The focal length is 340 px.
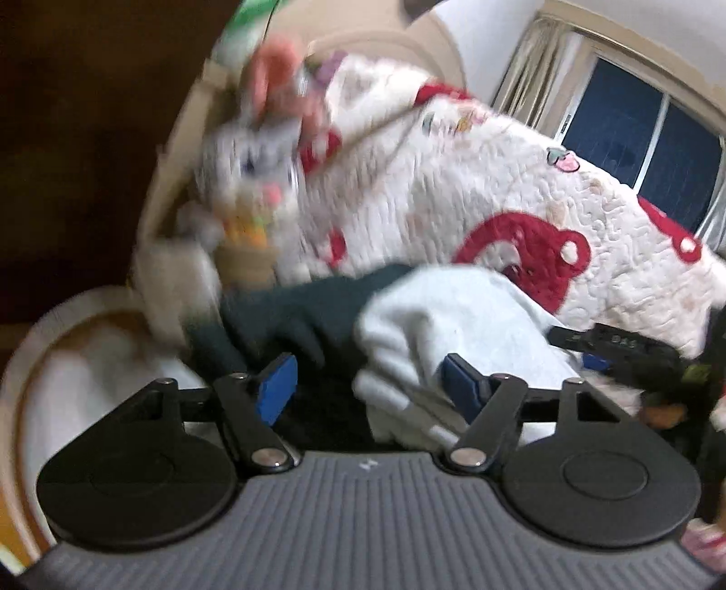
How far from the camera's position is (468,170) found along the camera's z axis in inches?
21.34

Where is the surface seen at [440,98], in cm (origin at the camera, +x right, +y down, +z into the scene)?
(13.9, -36.6, 59.0)

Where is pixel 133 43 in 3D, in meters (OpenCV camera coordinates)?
(-0.169, -0.172, 0.149)

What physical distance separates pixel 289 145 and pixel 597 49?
8.761 feet

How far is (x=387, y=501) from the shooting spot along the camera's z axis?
5.1 centimetres

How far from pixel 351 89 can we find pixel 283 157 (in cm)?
29.0

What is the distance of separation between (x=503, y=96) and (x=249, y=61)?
2.303 m

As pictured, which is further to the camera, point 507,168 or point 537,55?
point 537,55

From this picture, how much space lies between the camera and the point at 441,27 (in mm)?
1105

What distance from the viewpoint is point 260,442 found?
0.222ft

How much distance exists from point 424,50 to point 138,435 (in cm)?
147.8

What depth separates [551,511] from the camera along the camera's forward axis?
0.043m

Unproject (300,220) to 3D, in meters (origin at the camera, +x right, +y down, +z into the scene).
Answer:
(-0.129, -0.116, 0.609)

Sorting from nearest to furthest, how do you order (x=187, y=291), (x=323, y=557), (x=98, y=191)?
(x=323, y=557), (x=98, y=191), (x=187, y=291)

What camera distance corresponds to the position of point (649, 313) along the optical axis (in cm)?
40.2

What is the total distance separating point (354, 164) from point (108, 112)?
464mm

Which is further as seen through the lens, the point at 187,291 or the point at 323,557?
the point at 187,291

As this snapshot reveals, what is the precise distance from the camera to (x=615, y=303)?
427 millimetres

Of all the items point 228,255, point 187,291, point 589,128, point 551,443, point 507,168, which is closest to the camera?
point 551,443

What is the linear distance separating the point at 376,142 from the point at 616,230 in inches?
17.76

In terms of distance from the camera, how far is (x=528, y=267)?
0.489 m

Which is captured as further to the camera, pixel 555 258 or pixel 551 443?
pixel 555 258

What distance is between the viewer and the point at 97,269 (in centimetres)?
24.1
